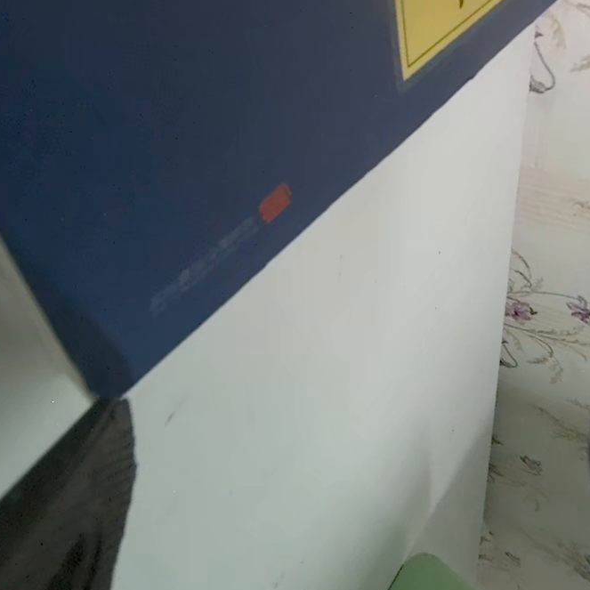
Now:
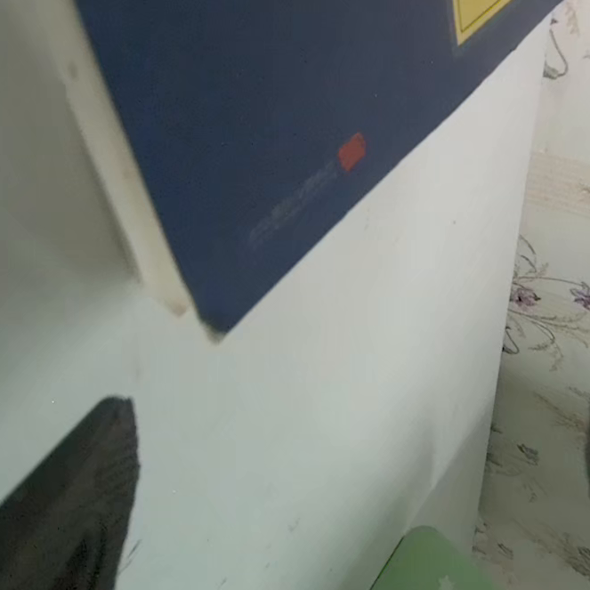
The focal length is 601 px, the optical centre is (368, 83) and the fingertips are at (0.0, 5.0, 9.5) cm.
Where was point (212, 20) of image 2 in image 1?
[107, 95]
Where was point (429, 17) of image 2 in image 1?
[369, 57]
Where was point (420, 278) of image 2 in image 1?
[403, 309]
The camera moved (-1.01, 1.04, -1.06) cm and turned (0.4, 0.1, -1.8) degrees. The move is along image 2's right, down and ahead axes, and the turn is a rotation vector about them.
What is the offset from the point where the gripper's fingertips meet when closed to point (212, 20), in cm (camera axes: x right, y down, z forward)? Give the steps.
In image 1: (107, 95)
Lens distortion: small
With the camera's turn undone = (107, 95) rotated by (-0.4, -0.1, 1.8) degrees = (105, 91)
Shift in x = 105 - 212 = -107 px
Pixels from centre = 105 - 368 = -263 px
Depth = (focal length * move right - pixels from centre * move ahead) / shift = (601 * (-1.01) - (-263) * (-1.06)) / (-107) = (-607.01 - 278.78) / (-107) = -885.79 / (-107) = 8.3 cm
Right of the camera = (x - centre x) * depth / focal length = (212 - 368) * 8.3 / 601 = -2.2 cm
Down from the camera = (y - centre y) * depth / focal length = (20 - 83) * 8.3 / 601 = -0.9 cm
From the fingertips = (right, down, depth) - fingertips = (-2.2, -0.9, 8.3) - (0.0, 5.0, 9.5) = (-2.2, -5.9, -1.2) cm
Between the fingers? no
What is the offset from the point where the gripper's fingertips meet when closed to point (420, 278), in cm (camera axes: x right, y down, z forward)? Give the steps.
In image 1: (403, 309)
Lens distortion: small
With the camera's turn undone = (403, 309) rotated by (-0.4, -0.1, 1.8) degrees = (395, 315)
Shift in y = 315 - 278 = 37 px
Pixels from centre = 315 - 83 = 232 px
Depth = (focal length * move down - pixels from centre * move ahead) / shift = (601 * 1.04 - 232 * (-1.06)) / 37 = (625.04 - (-245.92)) / 37 = 870.96 / 37 = 23.5 cm
Right of the camera: about 2.0 cm
Down from the camera: about 7.1 cm
From the fingertips = (right, down, depth) - fingertips = (2.0, 7.1, 23.5) - (0.0, 5.0, 9.5) = (2.0, 2.1, 14.0) cm
Between the fingers? no
